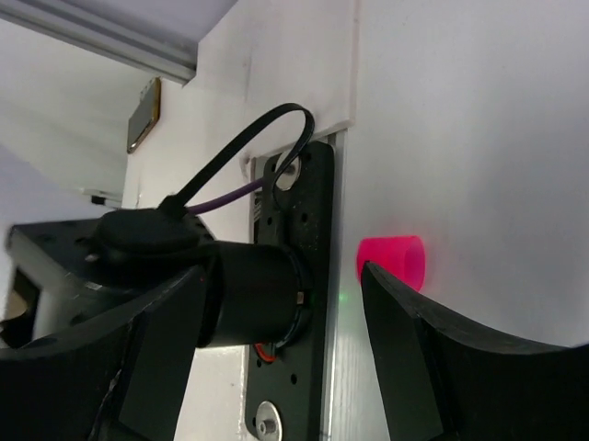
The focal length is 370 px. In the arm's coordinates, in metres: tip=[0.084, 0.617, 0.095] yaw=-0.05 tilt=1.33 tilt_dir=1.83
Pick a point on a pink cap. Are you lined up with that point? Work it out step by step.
Pink cap: at (399, 254)
Going straight down, the gripper lands at: (381, 282)
Offset right in the picture ≈ 0.023 m
Offset up in the picture ≈ 0.009 m
Picture right, in the arm's axes = (cos(yaw), sin(yaw)) = (cos(-0.05), sin(-0.05)) = (0.999, -0.050)
Picture up, in the arm's axes = (-sin(yaw), cos(yaw)) = (0.050, 0.999)
Move = offset right × picture right + offset up × picture up = 0.023 × (0.999, -0.050) + 0.009 × (0.050, 0.999) = (0.023, 0.008) m
Target = tip + move = (0.084, 0.617) + (0.023, 0.008) = (0.107, 0.625) m
Distance to move = √(0.023² + 0.008²) = 0.024 m
Lined up (within 0.02 m)? 0.024 ≥ 0.02, so no
